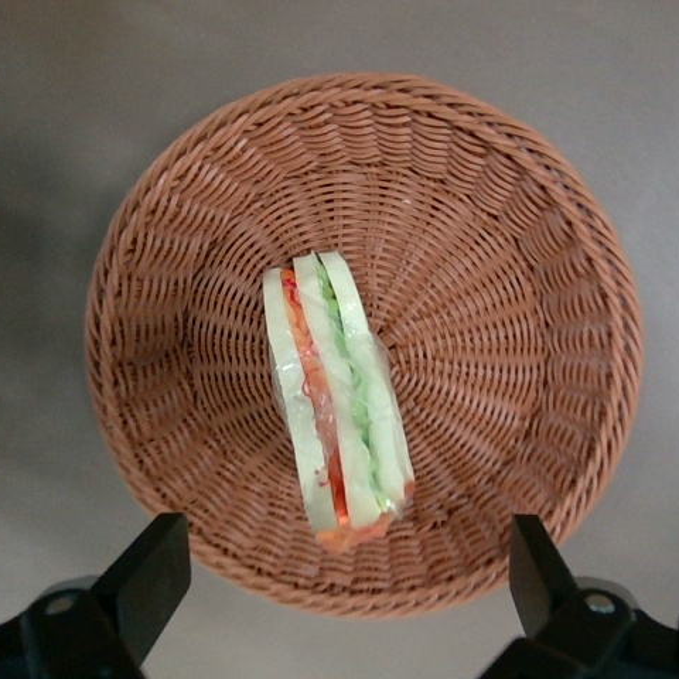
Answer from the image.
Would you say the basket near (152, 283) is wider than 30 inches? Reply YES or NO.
NO
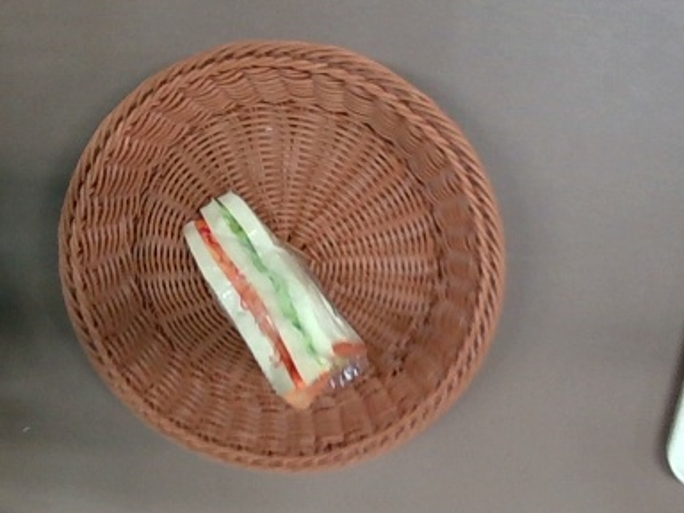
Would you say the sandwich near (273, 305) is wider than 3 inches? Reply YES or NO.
NO
